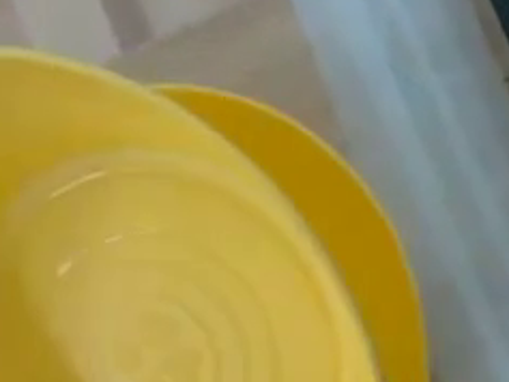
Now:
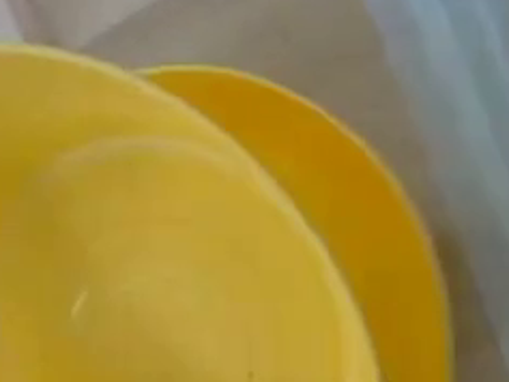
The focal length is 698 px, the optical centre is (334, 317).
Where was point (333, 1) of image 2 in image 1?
[290, 70]
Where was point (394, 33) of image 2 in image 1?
[348, 102]
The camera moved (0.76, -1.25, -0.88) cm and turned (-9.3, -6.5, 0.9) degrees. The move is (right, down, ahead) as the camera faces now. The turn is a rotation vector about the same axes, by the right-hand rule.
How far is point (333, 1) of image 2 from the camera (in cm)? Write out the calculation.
Match in image 1: (290, 70)
Lens distortion: small
Corrected for the turn = (290, 70) rotated by (9.3, 6.5, -0.9) degrees = (364, -66)
Parallax in y = -66 − 1 = -67 px
Pixels from centre = -66 − 317 = -383 px
Depth = (focal length × move down − pixels from centre × move ahead) ÷ parallax = (698 × (-1.25) − (-383) × (-0.88)) ÷ (-67) = (-872.5 − 337.04) ÷ (-67) = -1209.54 ÷ (-67) = 18.1 cm
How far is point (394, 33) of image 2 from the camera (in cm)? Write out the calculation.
Match in image 1: (348, 102)
Lens distortion: small
Corrected for the turn = (348, 102) rotated by (9.3, 6.5, -0.9) degrees = (427, -33)
Parallax in y = -33 − 33 = -66 px
Pixels from centre = -33 − 317 = -350 px
Depth = (focal length × move down − pixels from centre × move ahead) ÷ parallax = (698 × (-1.25) − (-350) × (-0.88)) ÷ (-66) = (-872.5 − 308) ÷ (-66) = -1180.5 ÷ (-66) = 17.9 cm
